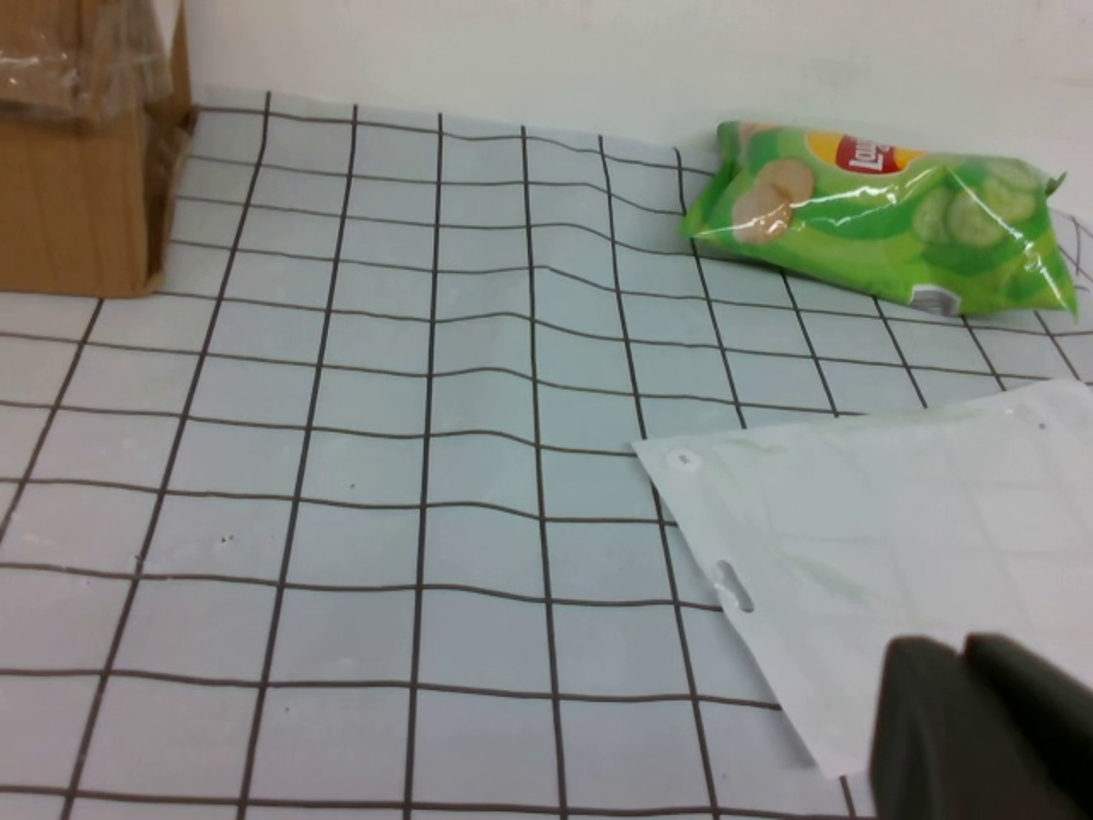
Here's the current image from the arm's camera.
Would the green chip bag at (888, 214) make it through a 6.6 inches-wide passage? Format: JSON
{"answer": true}
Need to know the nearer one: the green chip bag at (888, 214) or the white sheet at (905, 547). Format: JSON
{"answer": "white sheet"}
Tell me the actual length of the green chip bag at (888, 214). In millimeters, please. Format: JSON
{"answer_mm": 209}
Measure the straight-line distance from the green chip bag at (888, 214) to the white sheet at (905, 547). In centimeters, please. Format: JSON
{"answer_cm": 24}
